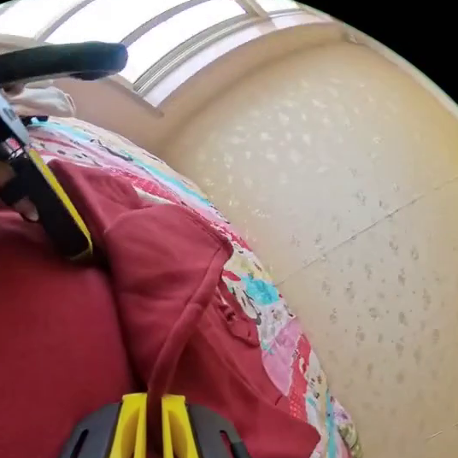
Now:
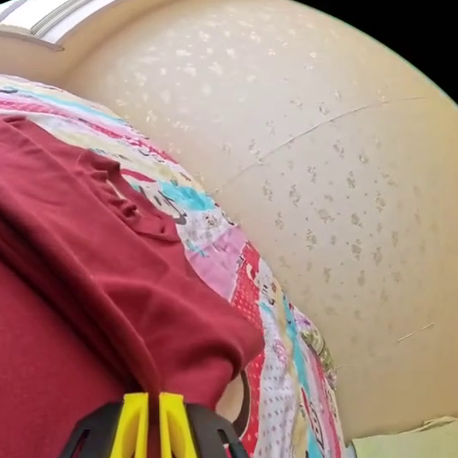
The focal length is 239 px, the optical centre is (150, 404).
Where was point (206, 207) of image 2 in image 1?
[272, 299]
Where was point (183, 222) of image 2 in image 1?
[259, 322]
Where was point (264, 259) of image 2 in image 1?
[314, 351]
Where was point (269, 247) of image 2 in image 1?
[321, 340]
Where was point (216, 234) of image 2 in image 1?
[278, 328]
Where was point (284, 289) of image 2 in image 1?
[329, 382]
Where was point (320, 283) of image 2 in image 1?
[362, 379]
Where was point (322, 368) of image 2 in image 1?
out of view
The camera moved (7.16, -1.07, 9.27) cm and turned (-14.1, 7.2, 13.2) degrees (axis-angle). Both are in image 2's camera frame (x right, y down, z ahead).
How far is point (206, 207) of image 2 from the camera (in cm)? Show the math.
Match in image 1: (272, 299)
Lens distortion: too large to triangulate
Estimated depth: about 75.9 cm
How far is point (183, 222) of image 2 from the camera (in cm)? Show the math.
Match in image 1: (259, 322)
Lens distortion: too large to triangulate
Estimated depth: about 41.6 cm
